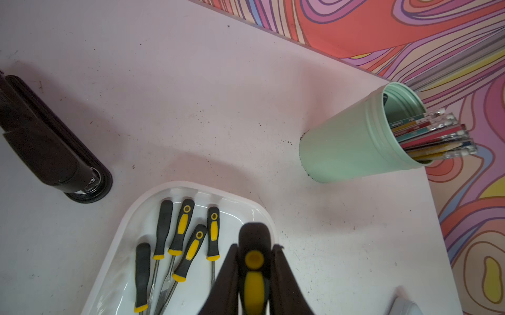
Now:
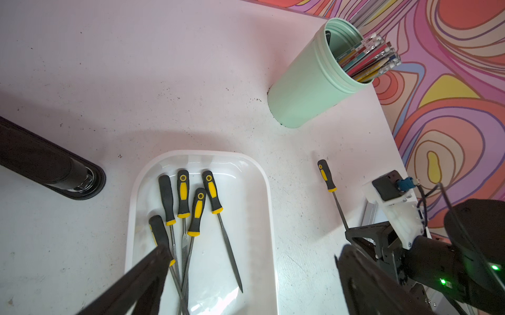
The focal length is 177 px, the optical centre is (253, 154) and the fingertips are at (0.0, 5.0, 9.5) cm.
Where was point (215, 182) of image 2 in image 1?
[219, 223]
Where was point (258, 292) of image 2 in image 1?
out of view
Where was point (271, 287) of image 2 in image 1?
out of view
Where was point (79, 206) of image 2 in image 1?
[75, 209]
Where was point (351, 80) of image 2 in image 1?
[404, 155]
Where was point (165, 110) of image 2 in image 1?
[192, 131]
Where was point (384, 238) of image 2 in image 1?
out of view
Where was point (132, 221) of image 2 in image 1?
[115, 244]
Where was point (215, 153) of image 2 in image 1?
[225, 195]
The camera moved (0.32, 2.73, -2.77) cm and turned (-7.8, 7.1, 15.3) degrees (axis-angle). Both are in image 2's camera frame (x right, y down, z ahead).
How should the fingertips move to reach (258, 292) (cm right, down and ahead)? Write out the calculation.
Match in image 1: out of view, so can't triangulate
Estimated depth ≈ 25.6 cm
Right of the camera ≈ 0.7 cm
Down from the camera ≈ 18.8 cm
From the fingertips = (right, down, depth) - fingertips = (0.7, 18.8, 25.6) - (0.0, 5.0, 9.5) = (0.7, 13.8, 16.1) cm
Between the fingers? no
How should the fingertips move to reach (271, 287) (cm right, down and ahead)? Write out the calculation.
Match in image 1: out of view, so can't triangulate
Estimated depth ≈ 23.6 cm
Right of the camera ≈ 2.4 cm
Down from the camera ≈ 16.6 cm
From the fingertips = (right, down, depth) - fingertips = (2.4, 16.6, 23.6) - (0.0, 5.0, 9.5) = (2.4, 11.6, 14.1) cm
Between the fingers? no
